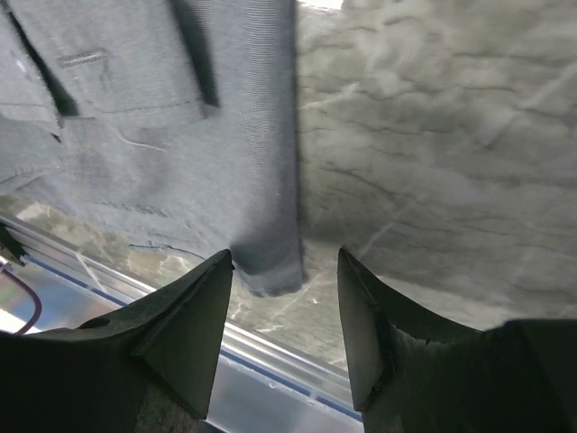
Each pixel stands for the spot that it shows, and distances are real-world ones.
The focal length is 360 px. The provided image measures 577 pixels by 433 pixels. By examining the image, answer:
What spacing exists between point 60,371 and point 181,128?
0.095 metres

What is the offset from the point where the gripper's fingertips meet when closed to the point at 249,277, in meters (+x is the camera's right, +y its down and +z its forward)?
(-0.016, 0.010, 0.012)

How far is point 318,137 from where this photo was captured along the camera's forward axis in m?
0.112

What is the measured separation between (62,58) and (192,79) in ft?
0.150

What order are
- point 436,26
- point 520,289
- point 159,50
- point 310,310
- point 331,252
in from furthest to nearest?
1. point 310,310
2. point 331,252
3. point 520,289
4. point 159,50
5. point 436,26

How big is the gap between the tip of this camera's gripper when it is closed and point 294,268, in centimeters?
1.4

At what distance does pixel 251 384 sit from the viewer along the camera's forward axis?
0.356 m

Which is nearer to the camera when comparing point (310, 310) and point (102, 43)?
point (102, 43)

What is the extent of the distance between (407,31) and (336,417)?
12.30 inches

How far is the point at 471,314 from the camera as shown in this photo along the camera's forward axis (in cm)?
14.1

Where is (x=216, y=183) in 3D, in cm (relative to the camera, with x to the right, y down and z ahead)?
(-3.0, -1.2, 13.7)

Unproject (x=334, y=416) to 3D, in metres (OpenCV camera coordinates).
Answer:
(0.033, 0.175, 0.305)

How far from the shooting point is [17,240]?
351 mm

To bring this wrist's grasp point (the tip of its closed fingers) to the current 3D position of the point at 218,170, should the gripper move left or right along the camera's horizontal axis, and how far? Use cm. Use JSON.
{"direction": "left", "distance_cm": 2.3}

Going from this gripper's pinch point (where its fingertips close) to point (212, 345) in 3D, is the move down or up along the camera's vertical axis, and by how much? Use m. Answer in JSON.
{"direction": "down", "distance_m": 0.024}

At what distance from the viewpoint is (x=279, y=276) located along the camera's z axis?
16.1cm

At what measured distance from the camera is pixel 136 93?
4.30 inches

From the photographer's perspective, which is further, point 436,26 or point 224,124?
point 224,124

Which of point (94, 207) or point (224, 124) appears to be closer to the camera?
point (224, 124)

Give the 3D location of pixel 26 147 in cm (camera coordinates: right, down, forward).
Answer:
(-15.3, -3.8, 19.9)

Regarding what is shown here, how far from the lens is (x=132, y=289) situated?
11.89 inches

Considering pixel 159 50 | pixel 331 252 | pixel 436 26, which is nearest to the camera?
pixel 436 26

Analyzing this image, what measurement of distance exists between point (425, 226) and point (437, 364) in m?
0.078

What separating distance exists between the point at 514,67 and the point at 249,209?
92mm

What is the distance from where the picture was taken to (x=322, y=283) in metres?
0.171

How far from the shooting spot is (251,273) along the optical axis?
0.523 feet

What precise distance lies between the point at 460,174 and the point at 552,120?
2.5 cm
